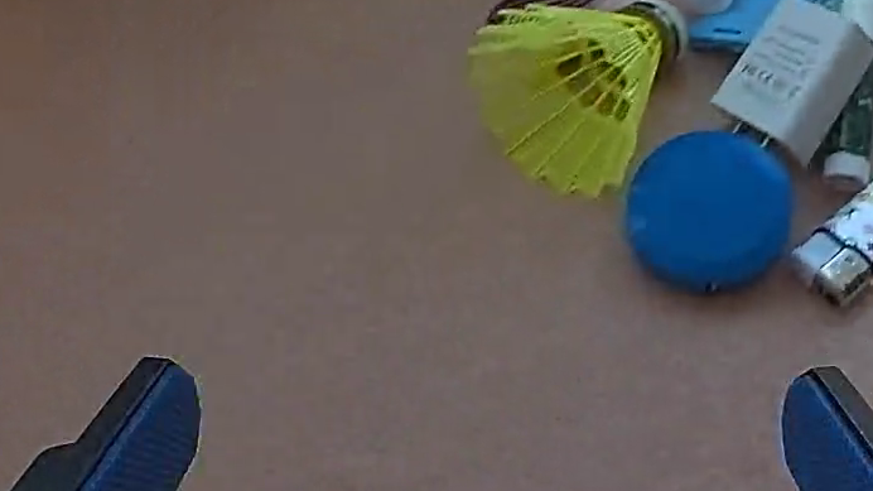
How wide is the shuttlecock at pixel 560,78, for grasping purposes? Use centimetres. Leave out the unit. 5.9
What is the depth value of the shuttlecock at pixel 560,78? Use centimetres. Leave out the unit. 25.3
